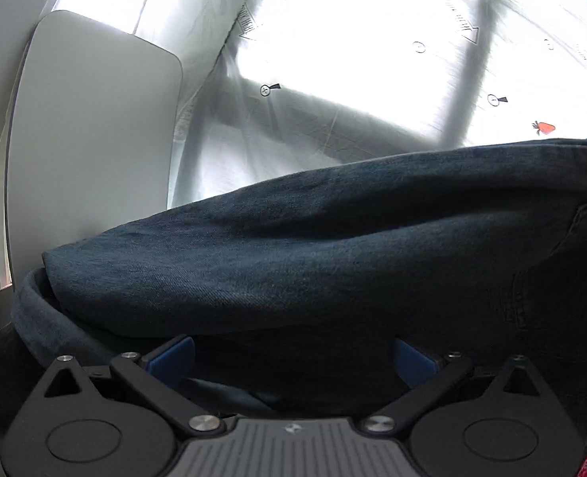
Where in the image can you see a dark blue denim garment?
(312, 256)

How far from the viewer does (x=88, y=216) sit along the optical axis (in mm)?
429

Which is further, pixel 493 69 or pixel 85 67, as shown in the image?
pixel 493 69

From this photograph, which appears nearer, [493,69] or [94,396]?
[94,396]

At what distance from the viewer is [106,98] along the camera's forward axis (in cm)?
40.2

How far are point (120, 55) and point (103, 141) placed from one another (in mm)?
165

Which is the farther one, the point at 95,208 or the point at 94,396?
the point at 95,208

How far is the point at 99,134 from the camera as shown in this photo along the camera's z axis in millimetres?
411

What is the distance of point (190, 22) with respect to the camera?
1.708ft

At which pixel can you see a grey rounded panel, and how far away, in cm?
(94, 137), 40.1 cm

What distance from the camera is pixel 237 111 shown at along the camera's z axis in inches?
24.69

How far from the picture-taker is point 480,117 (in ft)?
1.656

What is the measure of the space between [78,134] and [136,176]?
0.560 feet

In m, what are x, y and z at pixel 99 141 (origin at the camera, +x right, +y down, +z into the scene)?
(-0.332, -0.176, 0.415)

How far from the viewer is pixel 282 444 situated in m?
0.050

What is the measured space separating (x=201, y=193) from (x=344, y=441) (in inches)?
26.76

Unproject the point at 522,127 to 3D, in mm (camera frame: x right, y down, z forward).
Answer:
(500, -260, 478)

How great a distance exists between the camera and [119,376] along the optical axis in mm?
73
